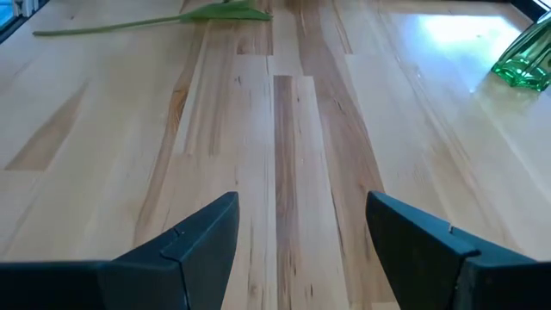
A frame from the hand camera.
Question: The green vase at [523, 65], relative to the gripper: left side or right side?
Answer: Right.

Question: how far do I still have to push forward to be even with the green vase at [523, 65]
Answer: 23.3 cm.

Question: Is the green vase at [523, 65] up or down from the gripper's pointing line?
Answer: Up.

